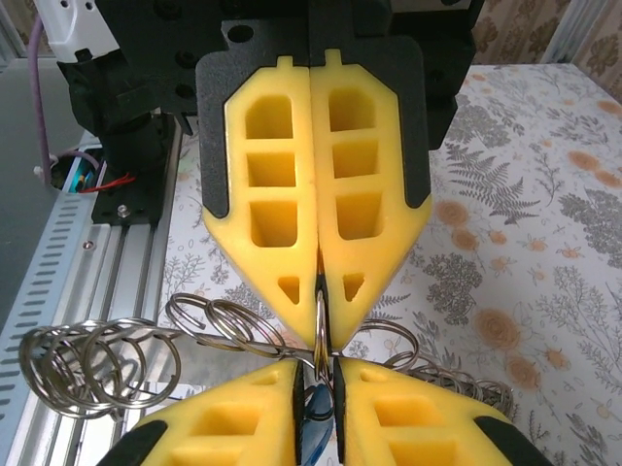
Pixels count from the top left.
**Question:** What's the distance from my viewpoint to the surface at (577,27)?
**Answer:** 723 millimetres

**Question:** what depth is the surface at (554,219) at
**Answer:** 446 millimetres

**Question:** Which of these is closer to the viewer: the surface at (58,198) or the surface at (562,84)?
**Answer:** the surface at (58,198)

**Question:** I need to know which of the surface at (433,87) and the surface at (91,174) is farther from the camera.
**Answer:** the surface at (91,174)

**Question:** Quick one: depth of the surface at (469,284)?
**Answer:** 381 millimetres

**Question:** Measure how far the surface at (469,284) and the surface at (433,87) are from each other.
**Answer:** 298 millimetres

